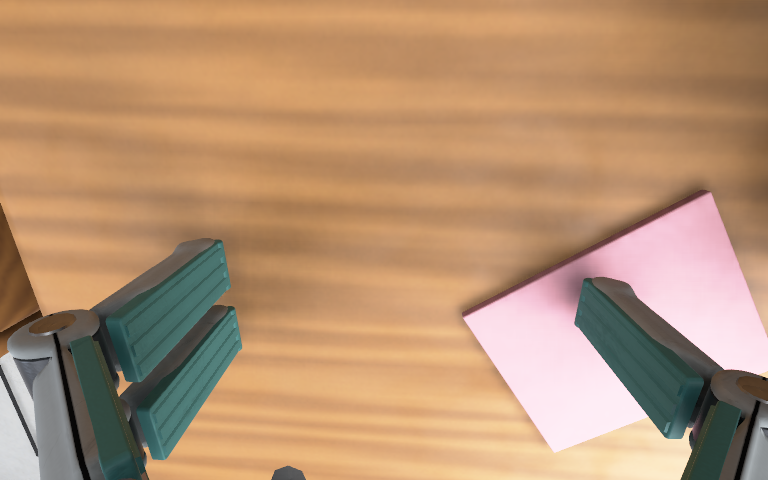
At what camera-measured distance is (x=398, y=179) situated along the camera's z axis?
127 millimetres

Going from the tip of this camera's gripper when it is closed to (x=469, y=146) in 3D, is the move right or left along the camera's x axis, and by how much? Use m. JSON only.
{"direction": "right", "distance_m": 0.022}

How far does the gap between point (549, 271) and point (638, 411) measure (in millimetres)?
75

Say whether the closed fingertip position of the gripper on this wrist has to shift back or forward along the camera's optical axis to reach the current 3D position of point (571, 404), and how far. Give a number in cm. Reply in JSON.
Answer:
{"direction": "forward", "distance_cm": 2.0}

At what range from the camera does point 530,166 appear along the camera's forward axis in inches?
4.85

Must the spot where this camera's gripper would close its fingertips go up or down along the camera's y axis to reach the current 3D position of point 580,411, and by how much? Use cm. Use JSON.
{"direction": "down", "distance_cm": 5.0}

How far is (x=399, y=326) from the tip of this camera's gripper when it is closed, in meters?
0.02

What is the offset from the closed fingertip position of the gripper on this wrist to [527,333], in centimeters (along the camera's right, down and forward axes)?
(4.8, 1.5, 1.0)

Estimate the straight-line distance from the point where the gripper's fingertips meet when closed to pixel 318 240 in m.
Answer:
0.04

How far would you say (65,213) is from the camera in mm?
139

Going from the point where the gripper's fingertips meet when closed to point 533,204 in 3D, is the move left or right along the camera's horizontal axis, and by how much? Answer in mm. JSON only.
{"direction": "right", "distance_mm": 45}

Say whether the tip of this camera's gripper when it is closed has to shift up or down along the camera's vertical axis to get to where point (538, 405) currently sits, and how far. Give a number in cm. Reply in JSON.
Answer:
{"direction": "down", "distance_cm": 4.7}

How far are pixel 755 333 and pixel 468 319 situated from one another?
103mm

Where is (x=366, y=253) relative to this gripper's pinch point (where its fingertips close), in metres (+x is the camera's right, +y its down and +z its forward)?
(-0.013, -0.015, 0.007)

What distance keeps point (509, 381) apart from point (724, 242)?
0.09 m

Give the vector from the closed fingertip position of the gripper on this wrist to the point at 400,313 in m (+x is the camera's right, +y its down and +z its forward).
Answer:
(0.000, 0.008, 0.015)

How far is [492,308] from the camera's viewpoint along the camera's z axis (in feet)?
0.45

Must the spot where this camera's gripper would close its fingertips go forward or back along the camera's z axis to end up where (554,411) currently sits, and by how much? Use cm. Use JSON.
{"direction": "forward", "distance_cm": 2.2}

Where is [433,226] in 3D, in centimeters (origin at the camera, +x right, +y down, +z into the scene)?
(1.8, -0.5, 13.2)

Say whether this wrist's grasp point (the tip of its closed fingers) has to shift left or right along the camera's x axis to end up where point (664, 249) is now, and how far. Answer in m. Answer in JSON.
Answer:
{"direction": "right", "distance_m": 0.089}
